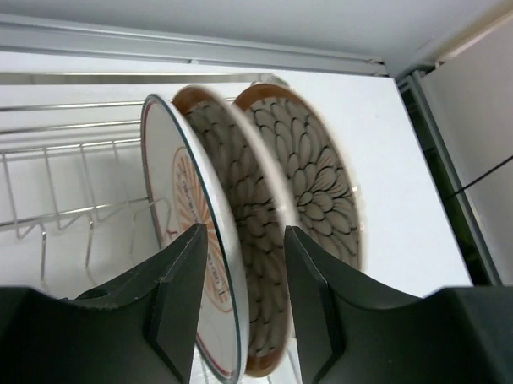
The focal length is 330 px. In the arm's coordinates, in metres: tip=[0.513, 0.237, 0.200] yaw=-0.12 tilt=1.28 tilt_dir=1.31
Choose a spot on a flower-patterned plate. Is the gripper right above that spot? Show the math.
Flower-patterned plate: at (251, 175)
Going straight down, the gripper lands at: (157, 283)
Error right in the picture ≈ 0.008 m
Error up in the picture ≈ 0.033 m
Picture right, in the arm's axes = (cos(yaw), sin(yaw)) = (cos(-0.12), sin(-0.12)) = (0.993, -0.120)
Picture up, in the arm's axes = (-sin(yaw), cos(yaw)) = (0.120, 0.993)
Move = error right × picture right + error up × picture up = 0.008 × (0.993, -0.120) + 0.033 × (0.120, 0.993) = (0.012, 0.032) m
New position = tip + move = (0.513, 0.237) + (0.012, 0.032) = (0.525, 0.269) m
Distance to move = √(0.012² + 0.032²) = 0.034 m
Lined up (within 0.02 m)? 0.034 ≥ 0.02, so no
